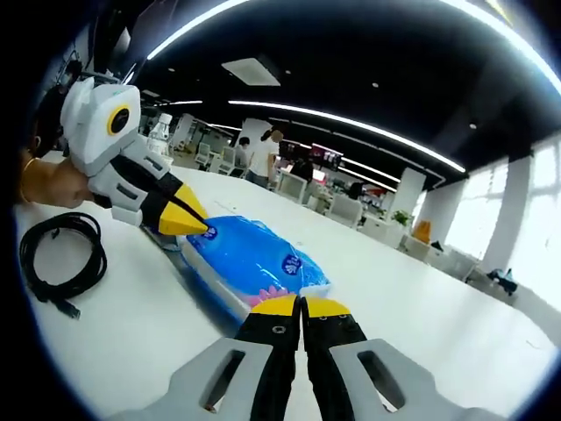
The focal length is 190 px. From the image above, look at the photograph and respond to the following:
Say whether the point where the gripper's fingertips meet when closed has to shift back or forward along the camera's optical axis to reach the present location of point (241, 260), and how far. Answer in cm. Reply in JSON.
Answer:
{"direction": "forward", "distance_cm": 2.7}

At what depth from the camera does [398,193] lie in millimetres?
4967

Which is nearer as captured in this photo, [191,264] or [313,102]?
[191,264]

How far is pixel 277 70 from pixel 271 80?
0.255 m

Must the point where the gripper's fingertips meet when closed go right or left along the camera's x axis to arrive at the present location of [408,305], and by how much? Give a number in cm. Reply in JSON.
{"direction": "right", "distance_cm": 20.2}

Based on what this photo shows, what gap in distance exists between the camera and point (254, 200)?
67.1cm

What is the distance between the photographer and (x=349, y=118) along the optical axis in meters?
3.975

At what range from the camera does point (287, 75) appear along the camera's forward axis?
3.095 m

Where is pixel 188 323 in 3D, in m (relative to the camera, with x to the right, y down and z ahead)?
(-0.091, 0.091, 0.114)

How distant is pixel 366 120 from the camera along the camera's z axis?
149.04 inches

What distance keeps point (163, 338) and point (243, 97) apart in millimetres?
5714

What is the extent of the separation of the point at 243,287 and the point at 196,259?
58 millimetres

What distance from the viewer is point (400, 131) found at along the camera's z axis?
3507 mm

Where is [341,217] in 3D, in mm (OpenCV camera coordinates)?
(702, 58, 2997)

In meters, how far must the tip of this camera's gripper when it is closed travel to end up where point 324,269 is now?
0.215

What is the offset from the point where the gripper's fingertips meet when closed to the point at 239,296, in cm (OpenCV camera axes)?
(-5.8, 1.1, 0.4)

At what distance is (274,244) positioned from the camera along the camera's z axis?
0.546 feet

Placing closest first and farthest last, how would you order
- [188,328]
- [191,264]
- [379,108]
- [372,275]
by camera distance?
[188,328] → [191,264] → [372,275] → [379,108]

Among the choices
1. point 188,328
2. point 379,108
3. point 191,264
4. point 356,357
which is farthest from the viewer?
point 379,108

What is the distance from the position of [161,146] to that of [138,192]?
0.986ft

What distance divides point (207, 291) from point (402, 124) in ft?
14.114

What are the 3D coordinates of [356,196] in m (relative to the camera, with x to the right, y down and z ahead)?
(1.118, -0.338, 3.478)

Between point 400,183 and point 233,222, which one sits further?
point 400,183

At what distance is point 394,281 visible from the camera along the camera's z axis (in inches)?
15.52

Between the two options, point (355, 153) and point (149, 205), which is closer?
point (149, 205)

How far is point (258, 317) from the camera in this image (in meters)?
0.079

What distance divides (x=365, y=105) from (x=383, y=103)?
18.27 inches
